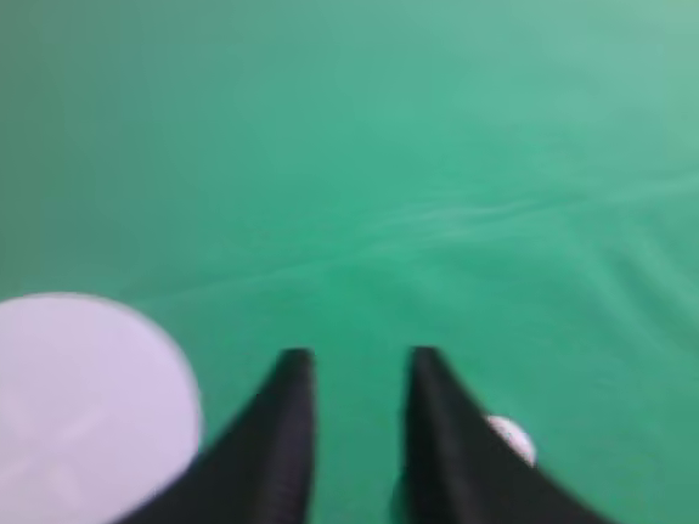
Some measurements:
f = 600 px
- the depth at the round white plate at 68,416?
A. 150 mm B. 246 mm C. 662 mm D. 404 mm
- B
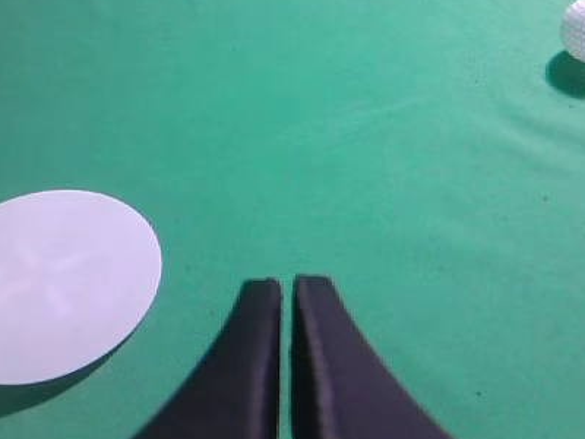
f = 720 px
- the depth at the plate at 38,283?
A. 1636 mm B. 770 mm C. 363 mm D. 3476 mm
- C
